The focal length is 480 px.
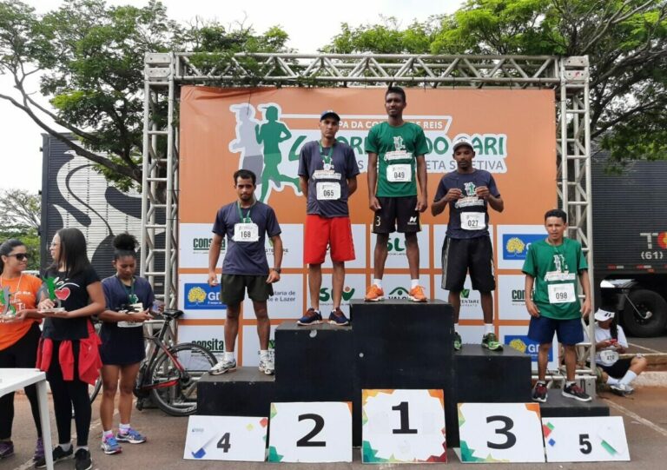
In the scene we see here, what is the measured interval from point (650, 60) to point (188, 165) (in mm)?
5850

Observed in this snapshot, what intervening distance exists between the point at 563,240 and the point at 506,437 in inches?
64.1

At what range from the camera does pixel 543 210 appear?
503cm

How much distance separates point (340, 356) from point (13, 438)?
2.88m

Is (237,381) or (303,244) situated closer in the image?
(237,381)

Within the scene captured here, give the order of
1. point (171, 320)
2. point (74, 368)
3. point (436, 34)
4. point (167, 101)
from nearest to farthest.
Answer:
point (74, 368) < point (171, 320) < point (167, 101) < point (436, 34)

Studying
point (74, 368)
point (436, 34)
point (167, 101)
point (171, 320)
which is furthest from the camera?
point (436, 34)

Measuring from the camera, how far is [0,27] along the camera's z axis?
22.5ft

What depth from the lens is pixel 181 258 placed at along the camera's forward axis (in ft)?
16.2

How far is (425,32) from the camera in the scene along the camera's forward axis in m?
8.90

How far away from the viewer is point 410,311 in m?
3.65

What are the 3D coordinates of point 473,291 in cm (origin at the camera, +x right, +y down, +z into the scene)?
(145, 58, 500)

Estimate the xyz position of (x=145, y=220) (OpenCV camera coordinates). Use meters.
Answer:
(-1.92, -0.15, 4.94)

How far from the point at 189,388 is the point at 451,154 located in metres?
3.61

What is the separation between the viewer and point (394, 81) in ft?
16.6

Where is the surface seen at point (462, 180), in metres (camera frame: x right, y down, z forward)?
(1.09, -0.46, 4.08)

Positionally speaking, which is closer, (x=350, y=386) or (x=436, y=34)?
(x=350, y=386)

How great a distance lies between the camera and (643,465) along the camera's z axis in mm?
3359

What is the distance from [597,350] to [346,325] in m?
3.44

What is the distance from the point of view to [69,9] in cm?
714

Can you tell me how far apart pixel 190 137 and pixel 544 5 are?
14.7 ft

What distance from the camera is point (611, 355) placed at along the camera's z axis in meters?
5.47
